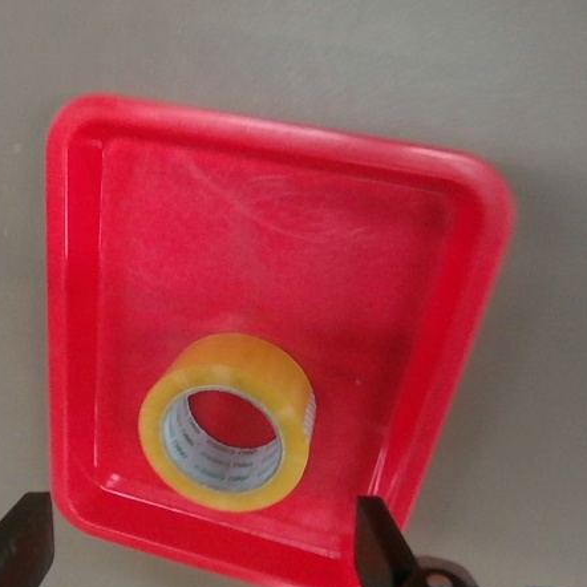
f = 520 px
Which way should you move, and how far in each direction, so you point directly at the red tray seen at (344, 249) (centimetres)?

Right by 7.4 centimeters / up by 8.6 centimeters.

Please find the distance between the tape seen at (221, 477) and the gripper's fingertips. Use centimetres.

20.0 centimeters.

Is the red tray still farther away than 29 centimeters along the line the tool tip is pointing?

No.

